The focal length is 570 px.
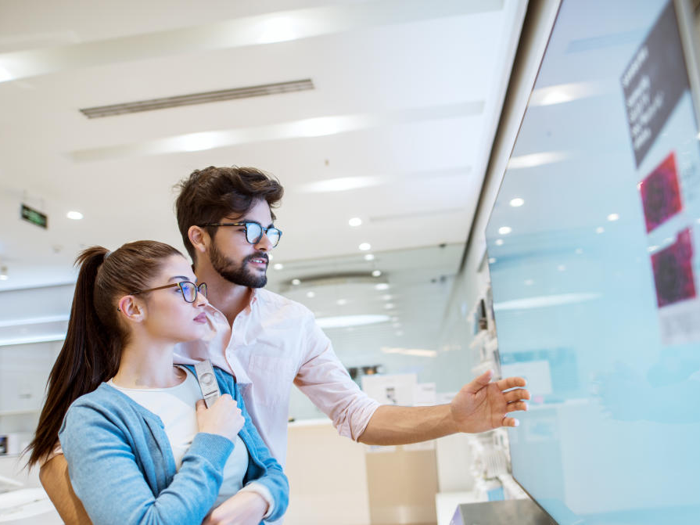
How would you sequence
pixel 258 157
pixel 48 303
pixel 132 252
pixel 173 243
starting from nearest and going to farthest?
pixel 132 252
pixel 258 157
pixel 173 243
pixel 48 303

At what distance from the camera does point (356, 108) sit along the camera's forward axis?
12.6 feet

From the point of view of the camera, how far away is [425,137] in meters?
4.35

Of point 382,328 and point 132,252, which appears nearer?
point 132,252

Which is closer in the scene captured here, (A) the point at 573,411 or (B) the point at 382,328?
(A) the point at 573,411

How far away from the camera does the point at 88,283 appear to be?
56.5 inches

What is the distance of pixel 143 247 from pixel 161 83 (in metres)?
2.30

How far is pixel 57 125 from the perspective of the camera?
377 centimetres

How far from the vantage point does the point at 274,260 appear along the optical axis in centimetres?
784

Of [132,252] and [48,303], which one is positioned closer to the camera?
[132,252]

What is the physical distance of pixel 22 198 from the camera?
496 cm

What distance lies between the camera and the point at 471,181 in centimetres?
531

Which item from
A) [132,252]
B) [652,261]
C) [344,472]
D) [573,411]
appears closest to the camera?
[652,261]

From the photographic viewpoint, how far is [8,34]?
289 cm

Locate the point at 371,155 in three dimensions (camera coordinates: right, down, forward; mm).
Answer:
(174, -869, 4606)

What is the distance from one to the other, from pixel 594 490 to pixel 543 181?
0.63m

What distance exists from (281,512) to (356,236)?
5.73 meters

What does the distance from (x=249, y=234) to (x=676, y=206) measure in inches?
47.1

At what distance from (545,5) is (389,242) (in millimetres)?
4829

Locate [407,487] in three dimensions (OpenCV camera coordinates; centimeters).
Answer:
(53, 207, 521)

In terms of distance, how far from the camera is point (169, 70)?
3.26 meters

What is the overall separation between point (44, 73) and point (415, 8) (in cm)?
203

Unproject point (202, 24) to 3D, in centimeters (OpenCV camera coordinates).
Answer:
(-75, -122, 294)
